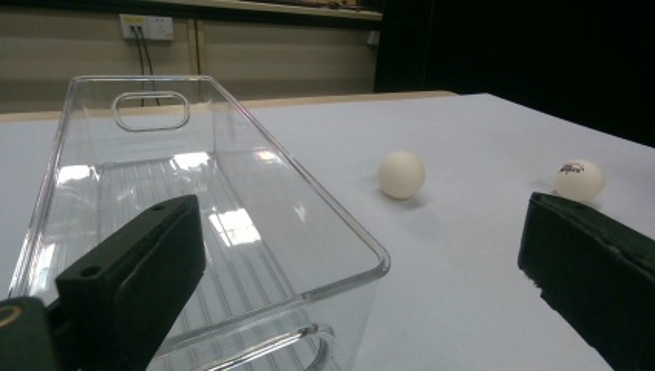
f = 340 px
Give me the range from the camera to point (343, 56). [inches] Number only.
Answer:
67.9
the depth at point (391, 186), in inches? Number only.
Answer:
10.7
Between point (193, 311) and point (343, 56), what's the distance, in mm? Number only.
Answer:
1720
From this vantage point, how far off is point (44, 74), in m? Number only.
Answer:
1.170
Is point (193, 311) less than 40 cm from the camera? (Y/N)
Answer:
Y.
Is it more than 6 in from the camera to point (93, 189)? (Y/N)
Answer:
Y.
